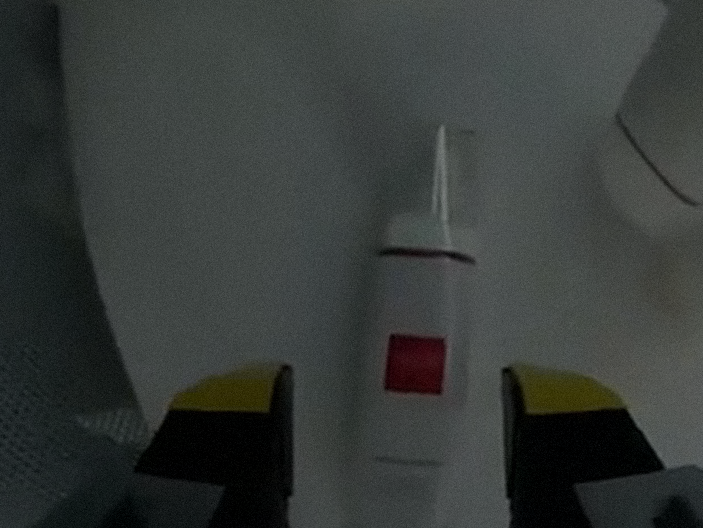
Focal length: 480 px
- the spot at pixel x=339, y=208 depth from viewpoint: 0.16 metres
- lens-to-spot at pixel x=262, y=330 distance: 0.16 metres
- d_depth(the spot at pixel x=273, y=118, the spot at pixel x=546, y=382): 0.08 metres
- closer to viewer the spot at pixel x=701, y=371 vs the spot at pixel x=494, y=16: the spot at pixel x=701, y=371
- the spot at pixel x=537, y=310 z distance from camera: 0.15 metres
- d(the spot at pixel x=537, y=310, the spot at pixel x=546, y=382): 0.05 metres
